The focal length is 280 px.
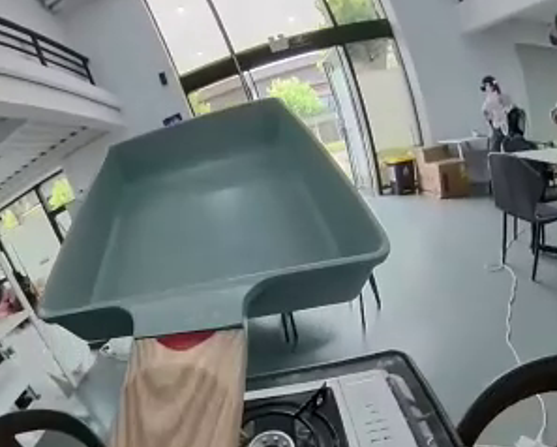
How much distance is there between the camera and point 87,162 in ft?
13.980

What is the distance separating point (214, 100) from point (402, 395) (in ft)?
15.707

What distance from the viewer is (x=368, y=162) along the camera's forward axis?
496.8cm

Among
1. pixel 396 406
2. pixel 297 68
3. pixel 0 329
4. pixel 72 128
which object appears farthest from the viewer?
pixel 297 68

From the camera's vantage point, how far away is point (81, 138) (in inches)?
162.95

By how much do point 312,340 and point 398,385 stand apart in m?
1.313

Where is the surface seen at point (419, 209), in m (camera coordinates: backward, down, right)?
(-3.889, -0.239, 1.808)

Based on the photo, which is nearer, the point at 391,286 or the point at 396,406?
the point at 396,406

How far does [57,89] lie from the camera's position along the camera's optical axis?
99.04 inches

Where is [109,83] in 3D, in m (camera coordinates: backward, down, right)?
(-4.119, -2.455, -2.473)

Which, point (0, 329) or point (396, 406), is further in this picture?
point (0, 329)

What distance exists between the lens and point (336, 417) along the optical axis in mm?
369

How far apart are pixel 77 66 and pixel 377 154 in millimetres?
4818

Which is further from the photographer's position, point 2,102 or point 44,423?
point 2,102

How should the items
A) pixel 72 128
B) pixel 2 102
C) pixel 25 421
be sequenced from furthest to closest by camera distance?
pixel 72 128
pixel 2 102
pixel 25 421

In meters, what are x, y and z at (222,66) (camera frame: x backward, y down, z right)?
(-4.462, -2.476, -0.717)

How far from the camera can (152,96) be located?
424.5 cm

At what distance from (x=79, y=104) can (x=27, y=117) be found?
86.9 cm

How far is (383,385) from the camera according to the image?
412mm

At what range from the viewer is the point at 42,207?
4.326 meters

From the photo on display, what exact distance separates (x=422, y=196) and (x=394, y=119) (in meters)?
1.267

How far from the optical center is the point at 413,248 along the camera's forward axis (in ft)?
9.154

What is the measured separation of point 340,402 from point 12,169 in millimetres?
5828
